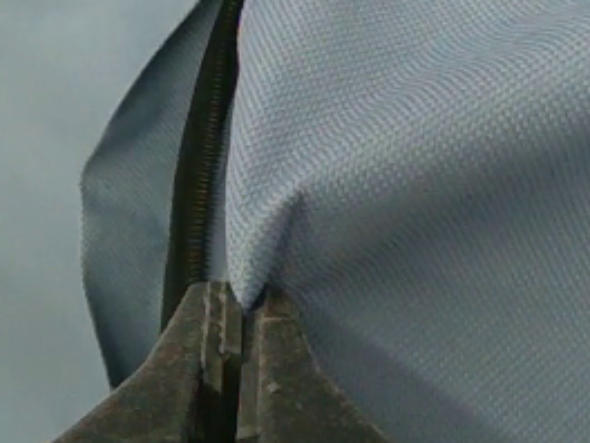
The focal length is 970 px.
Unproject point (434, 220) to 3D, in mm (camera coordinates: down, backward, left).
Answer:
(0, -163, -23)

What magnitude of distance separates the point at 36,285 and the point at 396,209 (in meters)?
0.17

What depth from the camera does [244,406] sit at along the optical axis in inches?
3.85

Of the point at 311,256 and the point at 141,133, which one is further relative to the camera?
the point at 141,133

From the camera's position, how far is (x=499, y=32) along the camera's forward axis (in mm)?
160

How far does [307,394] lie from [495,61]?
3.09 inches

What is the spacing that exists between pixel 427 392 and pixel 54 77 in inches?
6.61

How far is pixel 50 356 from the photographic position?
29.5 centimetres

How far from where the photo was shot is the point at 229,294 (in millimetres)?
136

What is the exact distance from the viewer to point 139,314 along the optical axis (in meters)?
0.22

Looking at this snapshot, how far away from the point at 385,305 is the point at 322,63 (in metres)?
0.04

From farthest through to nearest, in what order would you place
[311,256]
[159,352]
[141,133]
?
[141,133]
[311,256]
[159,352]

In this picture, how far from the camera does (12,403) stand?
0.30 m

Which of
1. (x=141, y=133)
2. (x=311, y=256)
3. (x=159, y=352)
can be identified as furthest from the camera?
(x=141, y=133)

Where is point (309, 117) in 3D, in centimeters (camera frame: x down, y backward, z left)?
(-1.7, -15.4, -0.2)

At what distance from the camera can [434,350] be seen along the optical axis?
176mm

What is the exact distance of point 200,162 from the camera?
20.1 centimetres

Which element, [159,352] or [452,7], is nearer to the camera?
[159,352]

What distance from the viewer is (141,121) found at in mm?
215

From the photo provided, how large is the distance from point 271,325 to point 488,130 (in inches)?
2.11

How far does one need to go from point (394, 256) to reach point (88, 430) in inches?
3.38

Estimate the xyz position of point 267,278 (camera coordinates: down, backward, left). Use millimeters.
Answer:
(9, -148, 4)

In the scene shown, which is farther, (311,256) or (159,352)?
(311,256)
